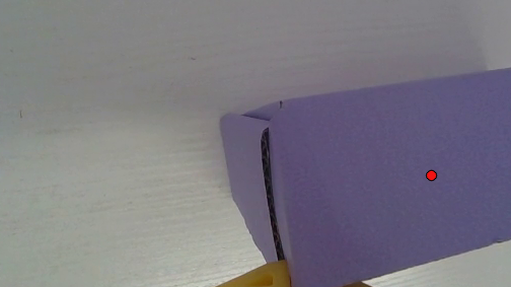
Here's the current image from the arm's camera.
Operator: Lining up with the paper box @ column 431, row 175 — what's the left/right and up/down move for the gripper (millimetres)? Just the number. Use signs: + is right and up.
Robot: [+31, +28]
